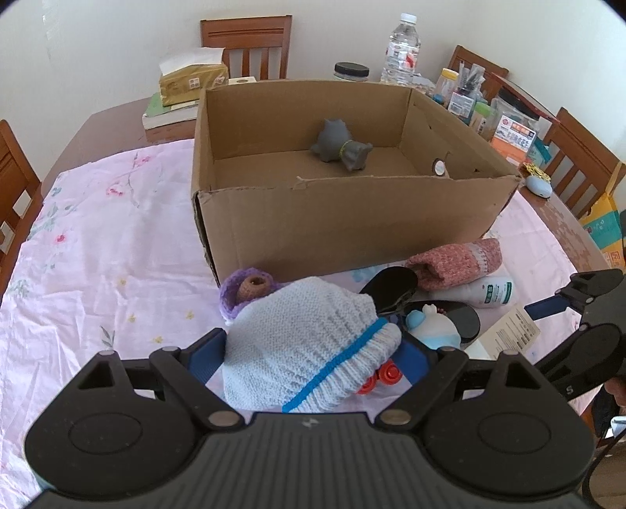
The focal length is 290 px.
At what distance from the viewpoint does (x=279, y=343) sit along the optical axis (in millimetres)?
117

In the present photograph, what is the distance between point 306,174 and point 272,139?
69 millimetres

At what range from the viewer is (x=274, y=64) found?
1048mm

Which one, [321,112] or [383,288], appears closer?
[383,288]

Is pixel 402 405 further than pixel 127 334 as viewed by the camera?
No

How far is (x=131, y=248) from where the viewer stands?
255 millimetres

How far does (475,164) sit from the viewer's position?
0.277 meters

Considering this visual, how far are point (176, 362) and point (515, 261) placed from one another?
364 millimetres

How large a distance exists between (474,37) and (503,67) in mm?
304

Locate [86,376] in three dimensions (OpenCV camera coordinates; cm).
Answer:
(-7.0, 3.5, 6.6)

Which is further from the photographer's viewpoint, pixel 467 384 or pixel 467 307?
pixel 467 307

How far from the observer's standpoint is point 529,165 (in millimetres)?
463

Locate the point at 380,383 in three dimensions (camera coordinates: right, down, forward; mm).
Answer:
(53, 90, 202)

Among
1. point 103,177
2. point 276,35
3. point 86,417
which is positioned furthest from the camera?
point 276,35

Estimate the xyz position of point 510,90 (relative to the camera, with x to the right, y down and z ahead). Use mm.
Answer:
(348, -300, 349)

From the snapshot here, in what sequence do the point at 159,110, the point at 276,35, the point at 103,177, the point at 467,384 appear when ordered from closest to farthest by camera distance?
the point at 467,384 < the point at 103,177 < the point at 159,110 < the point at 276,35

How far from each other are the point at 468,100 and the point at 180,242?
612mm

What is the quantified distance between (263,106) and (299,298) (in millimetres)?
285

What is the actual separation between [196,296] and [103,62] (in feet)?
4.405

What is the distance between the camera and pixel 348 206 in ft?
0.628

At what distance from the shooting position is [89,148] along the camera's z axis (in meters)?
0.386

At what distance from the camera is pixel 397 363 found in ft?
0.402

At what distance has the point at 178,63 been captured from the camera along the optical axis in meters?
0.411
